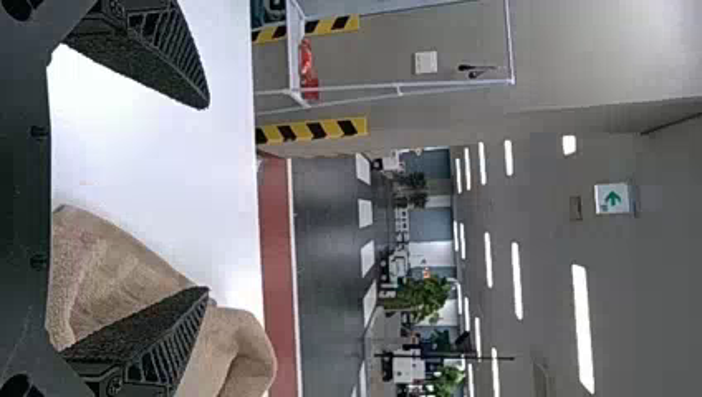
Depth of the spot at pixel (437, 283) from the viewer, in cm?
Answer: 840
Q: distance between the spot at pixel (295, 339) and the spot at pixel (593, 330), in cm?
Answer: 284
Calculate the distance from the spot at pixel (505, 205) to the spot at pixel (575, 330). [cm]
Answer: 299
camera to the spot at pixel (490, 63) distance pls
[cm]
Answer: 197
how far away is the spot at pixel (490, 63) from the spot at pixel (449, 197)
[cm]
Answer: 674
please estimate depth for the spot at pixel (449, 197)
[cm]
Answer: 848
